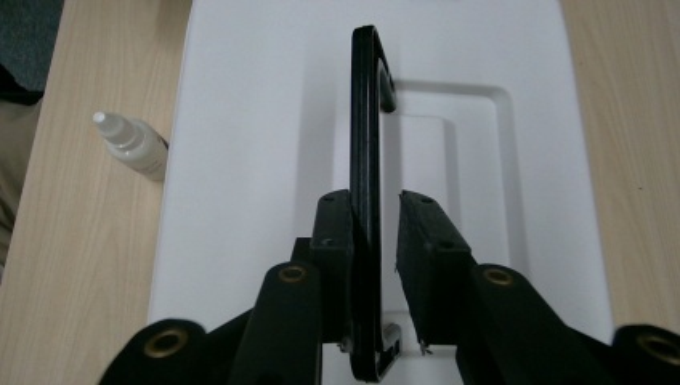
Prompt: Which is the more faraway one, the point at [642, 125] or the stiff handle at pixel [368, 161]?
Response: the point at [642, 125]

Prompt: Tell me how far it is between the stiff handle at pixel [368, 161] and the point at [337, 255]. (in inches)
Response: approx. 1.2 inches

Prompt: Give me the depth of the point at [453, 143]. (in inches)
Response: approx. 6.0 inches

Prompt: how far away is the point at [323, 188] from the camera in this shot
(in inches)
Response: approx. 5.4 inches

